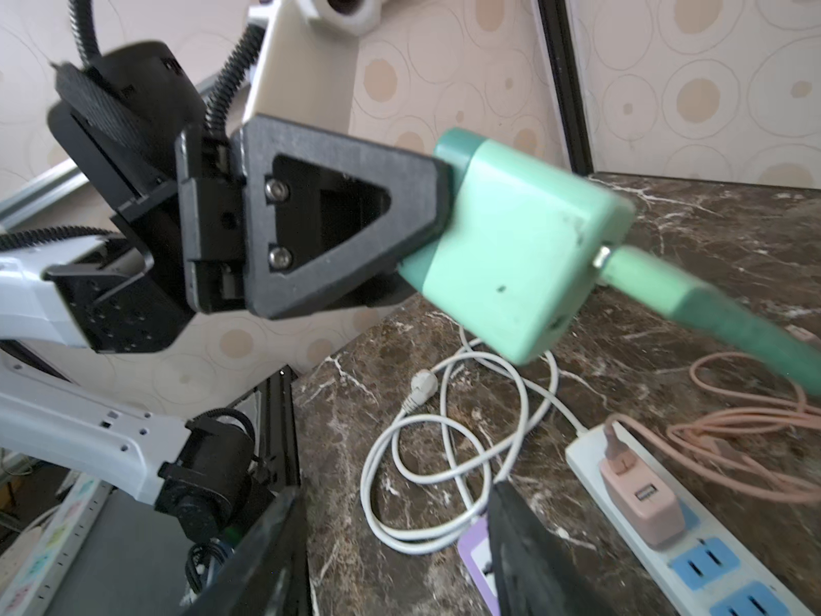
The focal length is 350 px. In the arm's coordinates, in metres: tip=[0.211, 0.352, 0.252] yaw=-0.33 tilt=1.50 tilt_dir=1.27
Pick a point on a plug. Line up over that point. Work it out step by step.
Plug: at (519, 240)
Spot straight below the gripper: below the picture
Error right in the picture ≈ 0.052 m
Error up in the picture ≈ 0.016 m
Picture right, in the arm's axes = (cos(yaw), sin(yaw)) = (cos(-0.33), sin(-0.33)) = (0.946, -0.324)
Picture up, in the arm's axes = (-sin(yaw), cos(yaw)) = (0.324, 0.946)
Move = error right × picture right + error up × picture up = 0.052 × (0.946, -0.324) + 0.016 × (0.324, 0.946) = (0.054, -0.002) m
Goal = tip + move = (0.211, 0.352) + (0.054, -0.002) = (0.265, 0.350) m
Length of the move = √(0.054² + (-0.002)²) = 0.054 m
Lined up to begin with (within 0.02 m)? 0.054 ≥ 0.02, so no
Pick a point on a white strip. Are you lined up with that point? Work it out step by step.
White strip: at (695, 544)
Spot straight below the gripper: below the picture
Error right in the picture ≈ 0.109 m
Error up in the picture ≈ 0.055 m
Picture right, in the arm's axes = (cos(yaw), sin(yaw)) = (cos(-0.33), sin(-0.33)) = (0.946, -0.324)
Picture up, in the arm's axes = (-sin(yaw), cos(yaw)) = (0.324, 0.946)
Move = error right × picture right + error up × picture up = 0.109 × (0.946, -0.324) + 0.055 × (0.324, 0.946) = (0.121, 0.017) m
Goal = tip + move = (0.211, 0.352) + (0.121, 0.017) = (0.332, 0.369) m
Length of the move = √(0.121² + 0.017²) = 0.122 m
Lined up (within 0.02 m)? 0.122 ≥ 0.02, so no
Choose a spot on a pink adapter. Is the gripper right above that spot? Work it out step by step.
Pink adapter: at (641, 496)
Spot straight below the gripper: below the picture
Error right in the picture ≈ 0.087 m
Error up in the picture ≈ 0.066 m
Picture right, in the arm's axes = (cos(yaw), sin(yaw)) = (cos(-0.33), sin(-0.33)) = (0.946, -0.324)
Picture up, in the arm's axes = (-sin(yaw), cos(yaw)) = (0.324, 0.946)
Move = error right × picture right + error up × picture up = 0.087 × (0.946, -0.324) + 0.066 × (0.324, 0.946) = (0.104, 0.034) m
Goal = tip + move = (0.211, 0.352) + (0.104, 0.034) = (0.315, 0.386) m
Length of the move = √(0.104² + 0.034²) = 0.109 m
Lined up (within 0.02 m)? 0.109 ≥ 0.02, so no
